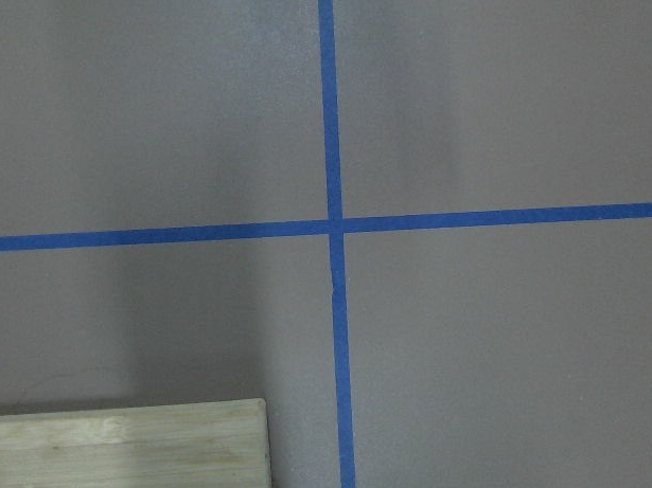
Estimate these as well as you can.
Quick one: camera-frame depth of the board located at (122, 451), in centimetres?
31.6 centimetres.
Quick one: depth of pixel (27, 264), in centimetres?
33.4 centimetres.
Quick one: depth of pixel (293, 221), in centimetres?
33.4 centimetres.
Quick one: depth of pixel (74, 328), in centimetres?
33.5 centimetres.
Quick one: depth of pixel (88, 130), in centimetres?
33.4 centimetres.
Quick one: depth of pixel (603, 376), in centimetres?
33.6 centimetres.
